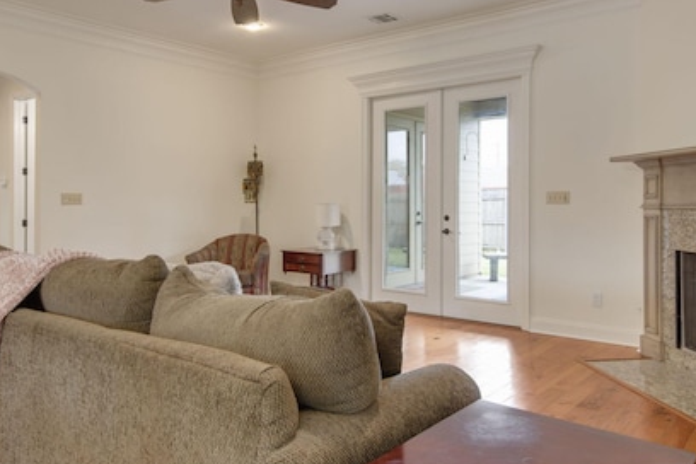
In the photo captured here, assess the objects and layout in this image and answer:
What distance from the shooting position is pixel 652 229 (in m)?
4.06

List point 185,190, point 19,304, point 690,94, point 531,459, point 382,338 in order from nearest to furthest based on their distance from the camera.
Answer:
point 531,459 → point 382,338 → point 19,304 → point 690,94 → point 185,190

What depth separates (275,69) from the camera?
6.67 m

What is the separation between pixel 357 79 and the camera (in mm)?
5952

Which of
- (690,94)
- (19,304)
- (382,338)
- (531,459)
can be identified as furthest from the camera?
(690,94)

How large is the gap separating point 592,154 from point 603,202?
39 centimetres

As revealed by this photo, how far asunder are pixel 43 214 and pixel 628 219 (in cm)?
490

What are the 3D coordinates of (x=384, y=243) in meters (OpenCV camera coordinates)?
(0.38, 0.11, 6.02)

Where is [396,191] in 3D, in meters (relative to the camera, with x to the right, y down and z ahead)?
(0.50, -0.42, 5.91)

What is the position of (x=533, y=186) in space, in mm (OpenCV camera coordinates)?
(1601, -397, 4958)

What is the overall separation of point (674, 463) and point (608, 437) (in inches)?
5.7

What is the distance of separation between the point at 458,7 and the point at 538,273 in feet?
7.91

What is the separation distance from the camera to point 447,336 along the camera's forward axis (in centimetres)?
483

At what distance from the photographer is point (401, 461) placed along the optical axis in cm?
116

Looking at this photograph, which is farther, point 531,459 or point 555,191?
point 555,191

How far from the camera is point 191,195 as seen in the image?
6.23 metres

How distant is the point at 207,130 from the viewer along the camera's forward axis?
635 centimetres

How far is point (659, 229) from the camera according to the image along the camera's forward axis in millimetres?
4003

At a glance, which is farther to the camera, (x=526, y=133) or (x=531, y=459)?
(x=526, y=133)

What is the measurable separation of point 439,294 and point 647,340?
76.8 inches

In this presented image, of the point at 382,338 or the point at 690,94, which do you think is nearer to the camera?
the point at 382,338

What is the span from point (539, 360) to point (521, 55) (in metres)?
2.56

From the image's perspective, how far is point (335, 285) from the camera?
247 inches
